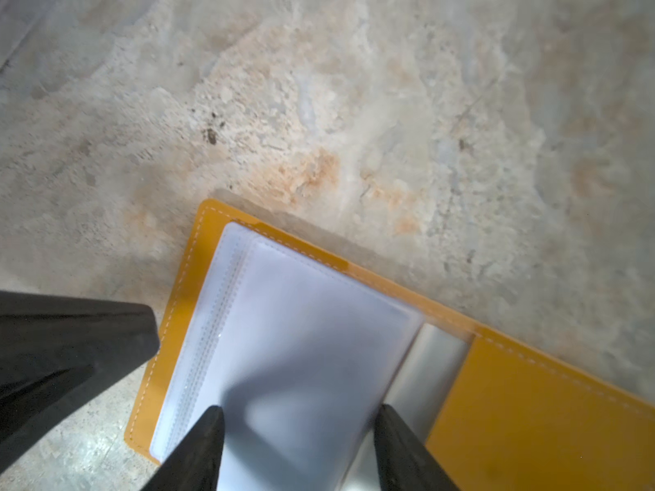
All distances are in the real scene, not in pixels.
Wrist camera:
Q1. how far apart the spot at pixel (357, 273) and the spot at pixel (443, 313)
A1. approximately 1.2 inches

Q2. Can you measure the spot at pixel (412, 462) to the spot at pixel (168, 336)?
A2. approximately 3.7 inches

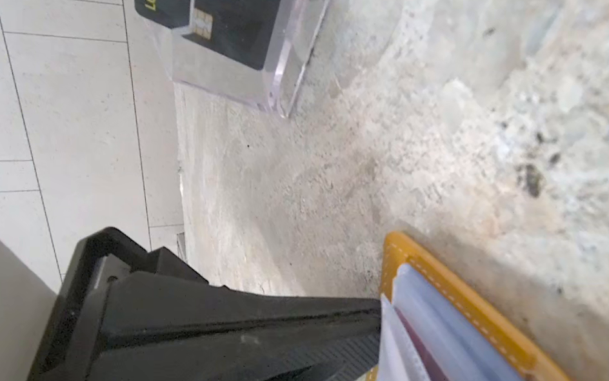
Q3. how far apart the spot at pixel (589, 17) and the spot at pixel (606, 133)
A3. approximately 0.7 inches

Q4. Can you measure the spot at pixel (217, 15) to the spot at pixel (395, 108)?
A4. approximately 3.9 inches

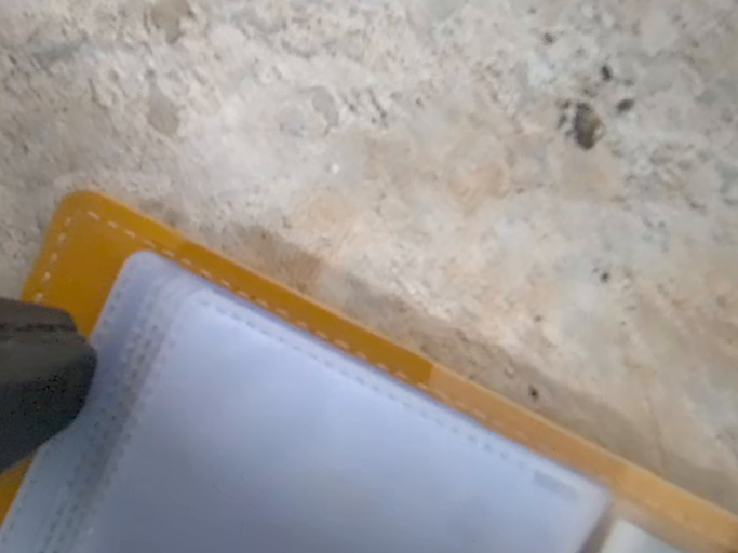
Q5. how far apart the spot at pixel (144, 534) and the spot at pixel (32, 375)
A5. approximately 1.0 inches

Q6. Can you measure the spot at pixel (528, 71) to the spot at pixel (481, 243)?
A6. approximately 0.9 inches

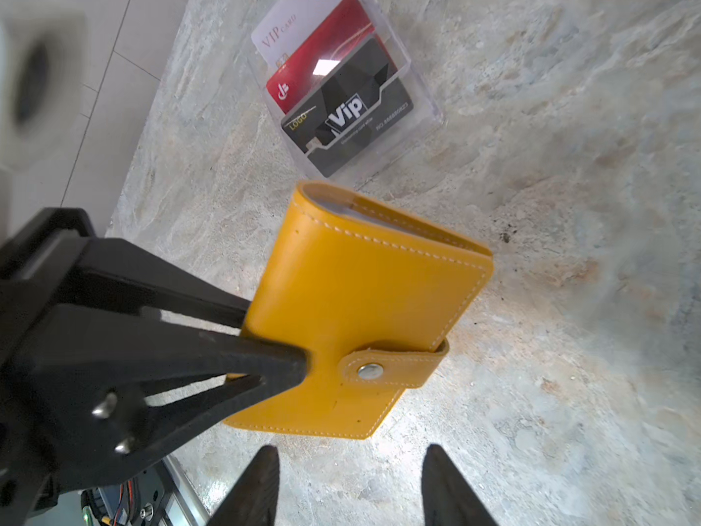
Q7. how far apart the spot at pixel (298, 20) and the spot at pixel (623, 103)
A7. approximately 8.5 inches

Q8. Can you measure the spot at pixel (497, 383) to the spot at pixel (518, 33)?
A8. approximately 8.3 inches

